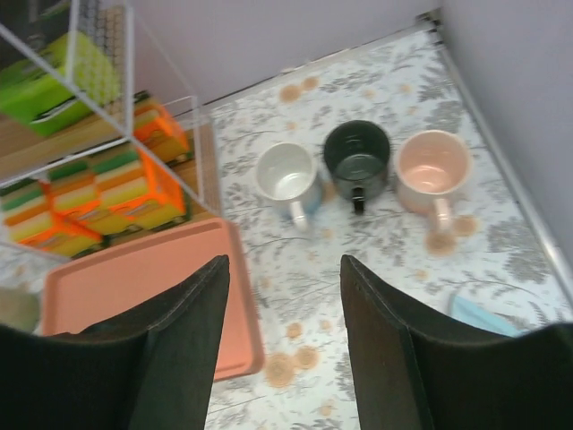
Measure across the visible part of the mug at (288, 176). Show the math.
True span: about 10.9 cm
Opposite edges: (263, 154), (319, 205)
Span in pixels = sqrt((319 - 263)^2 + (205 - 154)^2) = 76 px
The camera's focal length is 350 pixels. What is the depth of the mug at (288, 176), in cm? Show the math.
Depth = focal length * true span / span in pixels = 350 * 10.9 / 76 = 50.2 cm
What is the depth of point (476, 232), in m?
0.471
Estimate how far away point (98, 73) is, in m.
0.336
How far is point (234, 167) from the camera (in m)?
0.602
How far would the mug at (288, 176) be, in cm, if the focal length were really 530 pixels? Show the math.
Depth = focal length * true span / span in pixels = 530 * 10.9 / 76 = 76.0 cm
